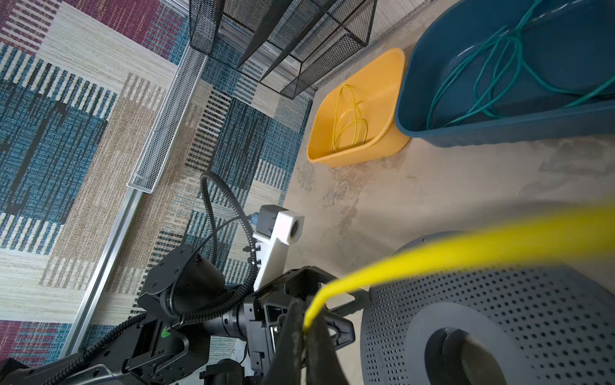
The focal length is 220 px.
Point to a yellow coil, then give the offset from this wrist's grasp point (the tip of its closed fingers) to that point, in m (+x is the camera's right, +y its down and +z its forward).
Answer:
[349,123], offset (0.106, -0.195, 0.410)

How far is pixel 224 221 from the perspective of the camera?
0.693 meters

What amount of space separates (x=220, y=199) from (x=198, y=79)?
323 mm

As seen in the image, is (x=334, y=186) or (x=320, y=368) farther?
(x=334, y=186)

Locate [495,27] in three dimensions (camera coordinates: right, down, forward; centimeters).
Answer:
(23.5, -18.6, 26.5)

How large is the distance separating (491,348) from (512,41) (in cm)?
29.3

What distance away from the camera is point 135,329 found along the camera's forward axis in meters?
0.245

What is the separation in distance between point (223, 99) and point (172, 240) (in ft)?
1.402

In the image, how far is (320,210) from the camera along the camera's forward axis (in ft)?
1.663

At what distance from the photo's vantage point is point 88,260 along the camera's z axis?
0.540m

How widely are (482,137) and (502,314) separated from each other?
0.159 m

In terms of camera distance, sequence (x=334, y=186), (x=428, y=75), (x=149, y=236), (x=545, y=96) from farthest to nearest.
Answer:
(x=149, y=236)
(x=334, y=186)
(x=428, y=75)
(x=545, y=96)

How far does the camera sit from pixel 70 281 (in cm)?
52.4

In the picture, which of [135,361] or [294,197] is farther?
[294,197]

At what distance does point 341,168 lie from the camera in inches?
19.07

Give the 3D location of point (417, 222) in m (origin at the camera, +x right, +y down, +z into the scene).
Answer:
(0.154, 0.041, 0.294)

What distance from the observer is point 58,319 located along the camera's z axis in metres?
0.515

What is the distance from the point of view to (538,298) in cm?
13.8
